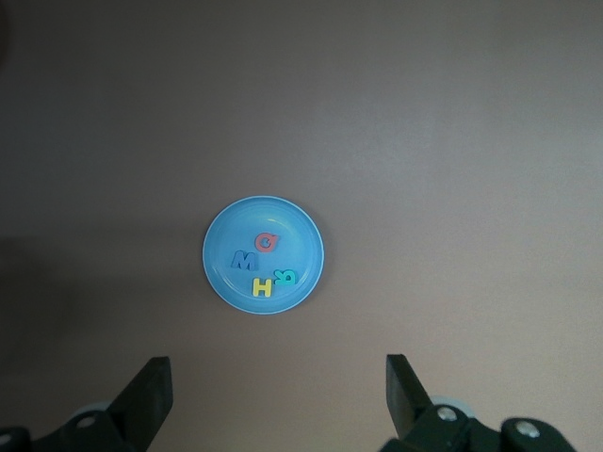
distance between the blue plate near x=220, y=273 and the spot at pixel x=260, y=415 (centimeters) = 27.6
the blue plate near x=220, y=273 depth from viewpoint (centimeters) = 60.7
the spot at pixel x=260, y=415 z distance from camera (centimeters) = 65.6
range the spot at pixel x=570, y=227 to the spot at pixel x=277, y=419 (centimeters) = 61.4
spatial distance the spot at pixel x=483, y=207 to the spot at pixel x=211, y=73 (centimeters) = 49.9
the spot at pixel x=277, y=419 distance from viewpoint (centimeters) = 65.7
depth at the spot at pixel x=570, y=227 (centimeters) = 61.8
